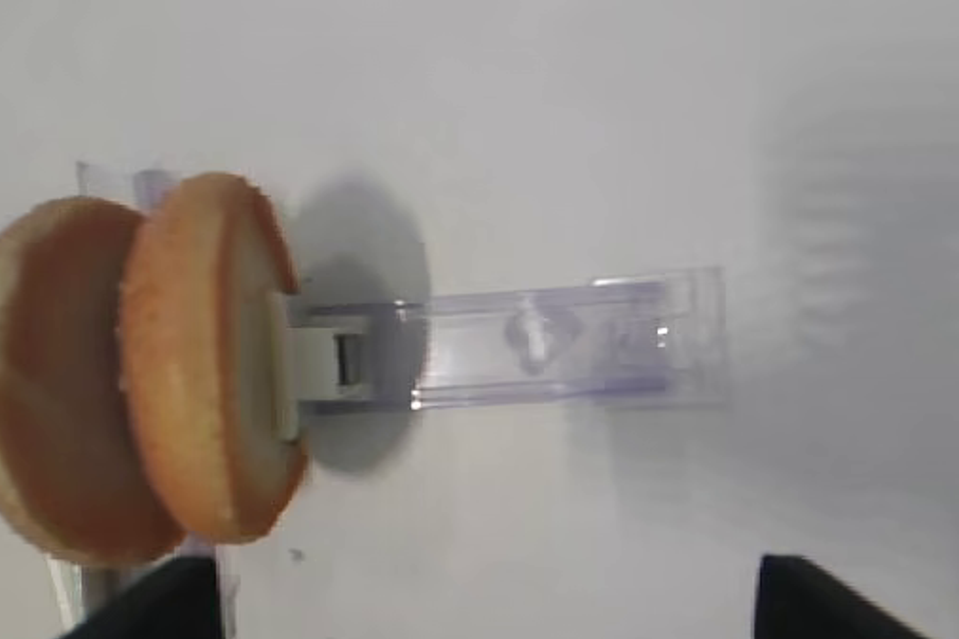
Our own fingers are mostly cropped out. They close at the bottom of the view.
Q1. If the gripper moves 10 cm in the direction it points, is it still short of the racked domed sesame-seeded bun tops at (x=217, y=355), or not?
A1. No.

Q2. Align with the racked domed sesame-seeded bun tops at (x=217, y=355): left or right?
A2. Left.

